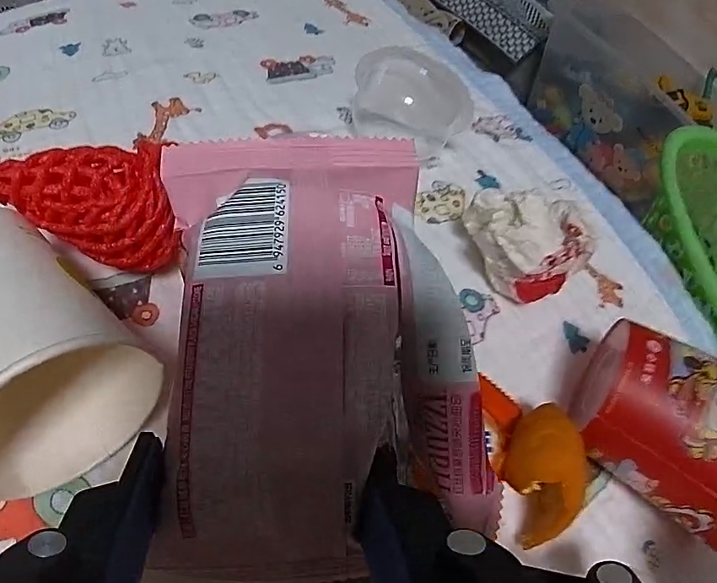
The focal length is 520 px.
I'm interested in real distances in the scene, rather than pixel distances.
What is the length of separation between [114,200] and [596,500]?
0.755ft

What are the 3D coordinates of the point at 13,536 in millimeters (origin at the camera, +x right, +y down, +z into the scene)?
(-112, 83, 132)

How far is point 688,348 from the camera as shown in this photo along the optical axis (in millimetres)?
181

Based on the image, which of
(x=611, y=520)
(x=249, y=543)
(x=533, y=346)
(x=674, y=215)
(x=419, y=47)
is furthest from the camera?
(x=419, y=47)

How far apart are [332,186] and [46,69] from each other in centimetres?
25.4

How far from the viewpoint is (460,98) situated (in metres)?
0.257

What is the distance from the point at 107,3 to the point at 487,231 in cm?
34.8

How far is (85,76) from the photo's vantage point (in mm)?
276

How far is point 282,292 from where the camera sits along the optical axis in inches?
5.30

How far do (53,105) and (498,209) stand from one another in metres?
0.252

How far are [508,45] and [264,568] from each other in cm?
105.0

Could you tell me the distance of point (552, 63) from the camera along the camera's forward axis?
83.7 centimetres

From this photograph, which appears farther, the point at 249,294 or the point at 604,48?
the point at 604,48

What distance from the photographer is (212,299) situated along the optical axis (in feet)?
0.429

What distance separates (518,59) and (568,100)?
155 mm

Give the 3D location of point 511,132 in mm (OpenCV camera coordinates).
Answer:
(110, -109, 340)

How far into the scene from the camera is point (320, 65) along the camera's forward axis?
33.3 cm

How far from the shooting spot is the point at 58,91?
0.263m

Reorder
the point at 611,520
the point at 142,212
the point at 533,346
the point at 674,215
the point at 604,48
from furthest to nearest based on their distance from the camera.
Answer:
the point at 604,48 > the point at 674,215 > the point at 533,346 > the point at 611,520 > the point at 142,212

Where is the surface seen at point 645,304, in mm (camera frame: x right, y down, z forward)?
(174, 5, 278)

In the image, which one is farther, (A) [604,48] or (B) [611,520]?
(A) [604,48]

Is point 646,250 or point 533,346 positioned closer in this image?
point 533,346

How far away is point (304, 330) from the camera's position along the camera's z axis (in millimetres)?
130
